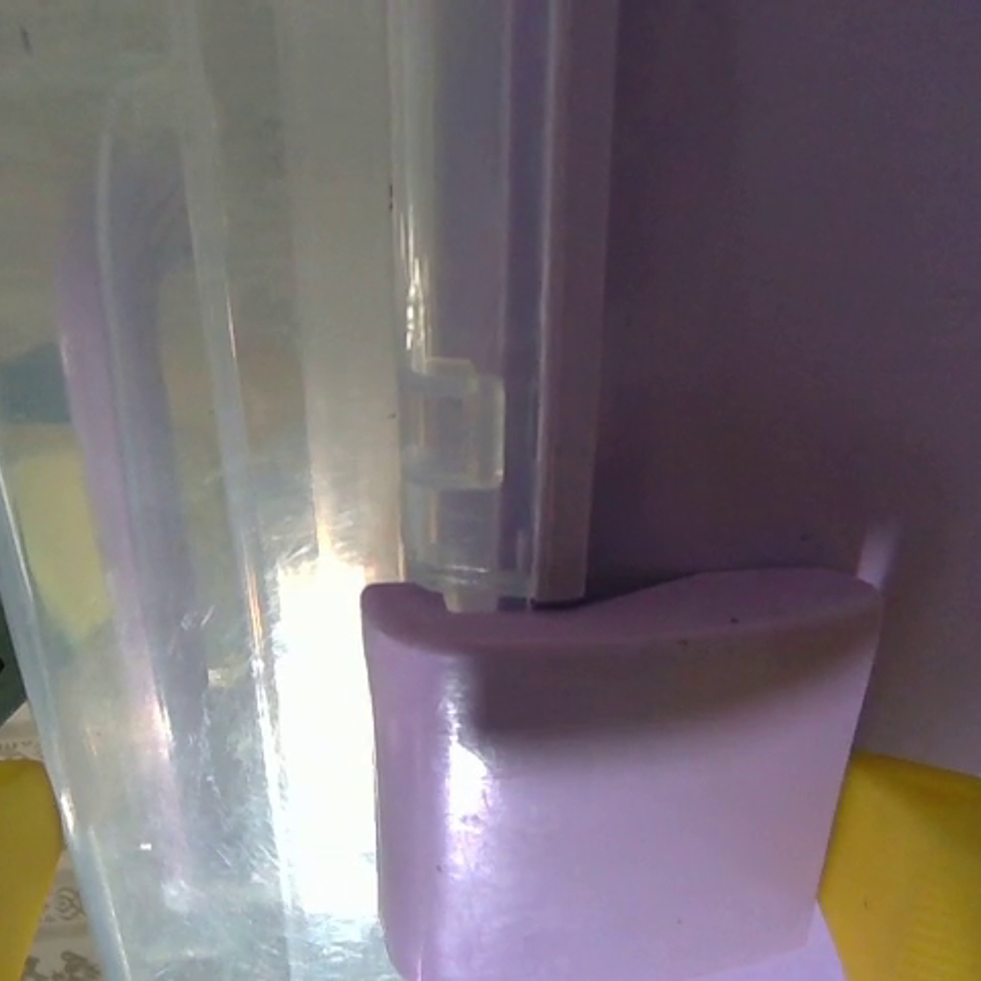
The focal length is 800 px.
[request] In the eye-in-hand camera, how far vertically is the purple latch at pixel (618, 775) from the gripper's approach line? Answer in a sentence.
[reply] The vertical component of the purple latch at pixel (618, 775)'s offset from the gripper axis, in the wrist image, is 0.4 inches up.
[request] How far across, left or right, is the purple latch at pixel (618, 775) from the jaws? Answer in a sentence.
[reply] In the left-right direction, the purple latch at pixel (618, 775) is displaced from the claw by 0.8 inches to the right.
